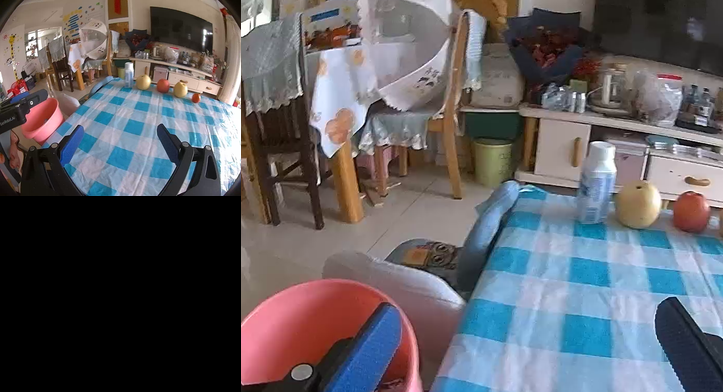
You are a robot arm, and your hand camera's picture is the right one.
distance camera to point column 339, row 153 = 4 feet
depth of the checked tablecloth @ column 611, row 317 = 1 foot
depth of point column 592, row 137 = 5 feet
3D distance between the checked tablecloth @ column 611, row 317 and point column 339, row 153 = 4 feet
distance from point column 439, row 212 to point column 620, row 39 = 4 feet
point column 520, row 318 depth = 1 foot
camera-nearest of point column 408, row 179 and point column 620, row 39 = point column 620, row 39
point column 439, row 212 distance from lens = 5 feet
